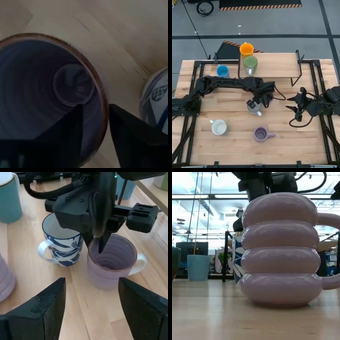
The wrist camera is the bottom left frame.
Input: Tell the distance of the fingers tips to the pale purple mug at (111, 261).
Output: 22.5 centimeters
